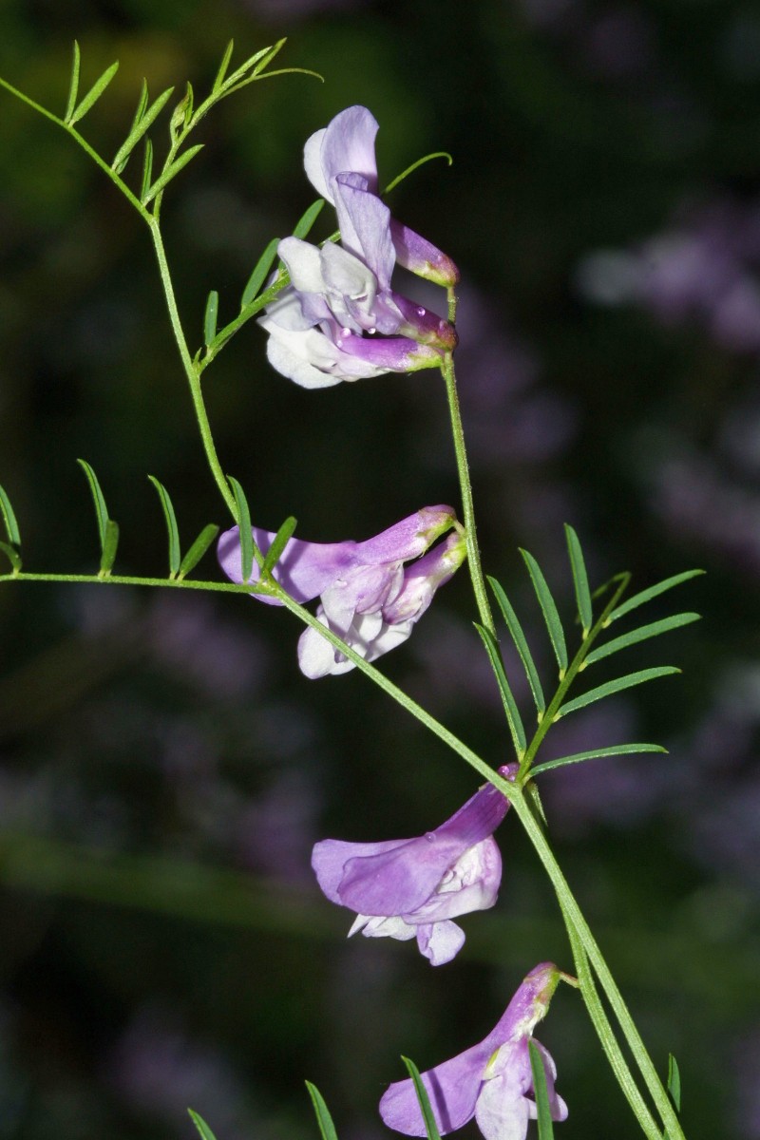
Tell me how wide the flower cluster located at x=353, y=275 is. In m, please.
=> 0.012m
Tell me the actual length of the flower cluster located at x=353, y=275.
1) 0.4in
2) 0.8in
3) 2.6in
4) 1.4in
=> 2
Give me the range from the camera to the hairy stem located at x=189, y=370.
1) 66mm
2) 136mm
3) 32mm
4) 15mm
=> 2
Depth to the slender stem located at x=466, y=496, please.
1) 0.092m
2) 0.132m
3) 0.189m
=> 2
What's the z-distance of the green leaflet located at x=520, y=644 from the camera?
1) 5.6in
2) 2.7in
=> 1
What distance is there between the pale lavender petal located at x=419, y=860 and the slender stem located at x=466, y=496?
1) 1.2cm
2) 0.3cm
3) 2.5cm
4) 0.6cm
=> 3
